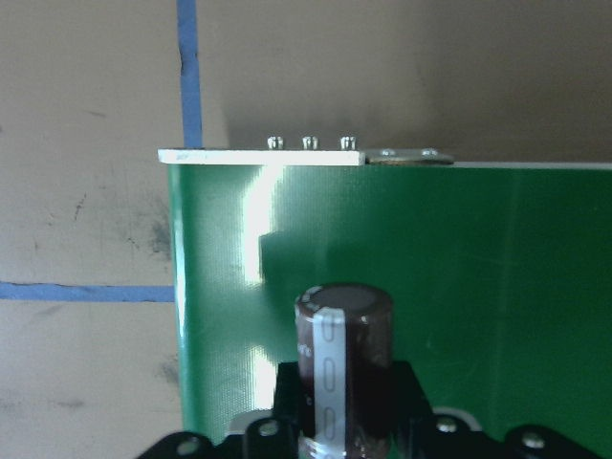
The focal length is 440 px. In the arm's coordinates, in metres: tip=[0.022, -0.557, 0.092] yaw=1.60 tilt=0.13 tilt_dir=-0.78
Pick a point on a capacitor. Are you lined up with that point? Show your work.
Capacitor: at (342, 319)
Going straight down, the gripper lands at: (342, 389)
Offset right in the image ≈ 0.000 m
Offset up in the image ≈ 0.038 m
Image right, in the arm's axes = (cos(yaw), sin(yaw)) = (cos(1.60), sin(1.60)) = (-0.029, 1.000)
Image up, in the arm's axes = (-sin(yaw), cos(yaw)) = (-1.000, -0.029)
Move = offset right × image right + offset up × image up = 0.000 × (-0.029, 1.000) + 0.038 × (-1.000, -0.029) = (-0.038, -0.001) m
New position = tip + move = (0.022, -0.557) + (-0.038, -0.001) = (-0.016, -0.558) m
Length of the move = √((-0.038)² + (-0.001)²) = 0.038 m
Lined up (within 0.02 m)? 0.038 ≥ 0.02, so no
